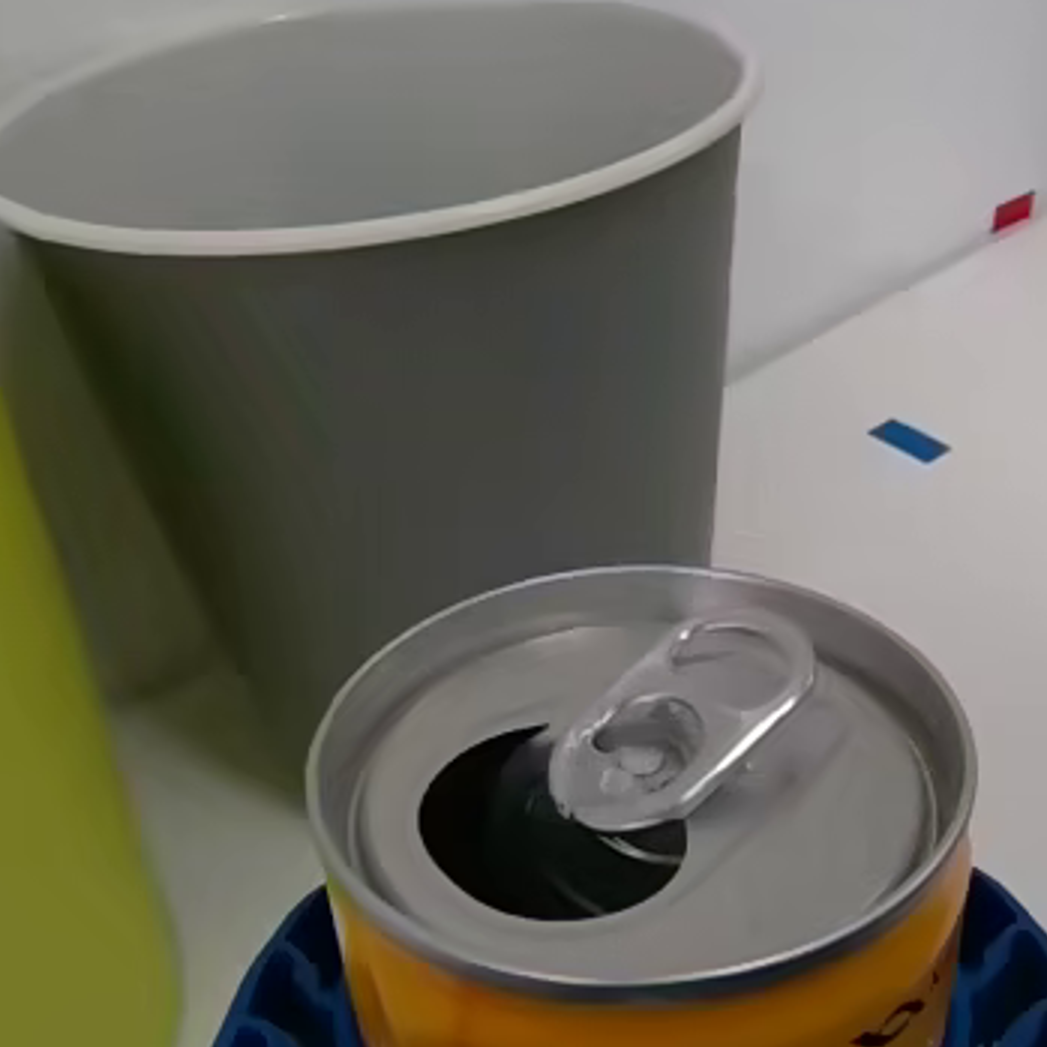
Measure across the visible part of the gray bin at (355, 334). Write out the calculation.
Actual size ≈ 17.1 cm
Edge pixels: (126, 442), (735, 151)
Size in the image = √((735 − 126)² + (442 − 151)²) = 675 px
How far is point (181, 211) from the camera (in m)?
0.376
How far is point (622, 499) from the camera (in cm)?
31.9
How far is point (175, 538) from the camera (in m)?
0.337
